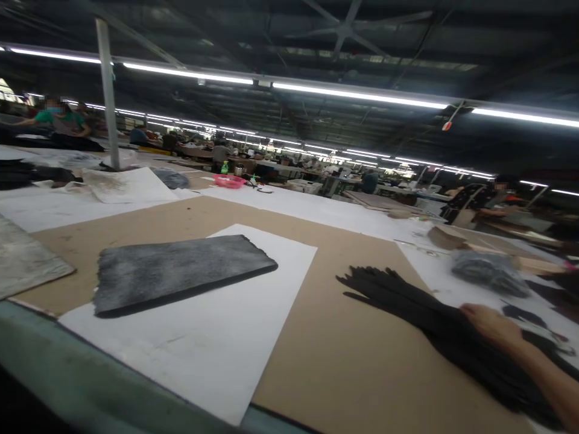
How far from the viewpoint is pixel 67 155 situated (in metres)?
1.158

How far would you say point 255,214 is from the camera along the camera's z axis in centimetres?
105.6

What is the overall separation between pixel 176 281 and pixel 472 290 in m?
1.009

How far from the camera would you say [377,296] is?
0.558 m

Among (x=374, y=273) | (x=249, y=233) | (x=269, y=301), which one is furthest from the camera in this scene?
(x=249, y=233)

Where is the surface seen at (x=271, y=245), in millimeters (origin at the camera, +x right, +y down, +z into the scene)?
(-70, 146, 726)

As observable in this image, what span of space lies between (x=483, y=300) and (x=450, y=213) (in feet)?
8.874

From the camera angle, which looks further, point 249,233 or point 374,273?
point 249,233

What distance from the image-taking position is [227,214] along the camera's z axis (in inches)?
38.13

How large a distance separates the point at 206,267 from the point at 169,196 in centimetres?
74.5

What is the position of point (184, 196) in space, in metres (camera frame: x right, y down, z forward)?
(-0.640, -0.166, 1.112)

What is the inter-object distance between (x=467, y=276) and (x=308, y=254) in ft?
2.203

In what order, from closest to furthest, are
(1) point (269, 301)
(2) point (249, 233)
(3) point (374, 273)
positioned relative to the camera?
1. (1) point (269, 301)
2. (3) point (374, 273)
3. (2) point (249, 233)

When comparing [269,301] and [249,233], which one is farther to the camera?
[249,233]

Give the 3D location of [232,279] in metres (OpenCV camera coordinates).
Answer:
(-0.151, 0.217, 0.504)

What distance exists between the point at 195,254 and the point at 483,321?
73.0 centimetres

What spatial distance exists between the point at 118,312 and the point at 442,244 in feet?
5.194

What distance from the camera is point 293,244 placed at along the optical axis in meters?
0.775

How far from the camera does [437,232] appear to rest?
1.281 m

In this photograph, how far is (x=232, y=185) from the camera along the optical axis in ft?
5.265

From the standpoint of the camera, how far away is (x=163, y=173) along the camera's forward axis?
1.237 m

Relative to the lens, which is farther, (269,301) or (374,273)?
(374,273)

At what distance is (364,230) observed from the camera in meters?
1.173
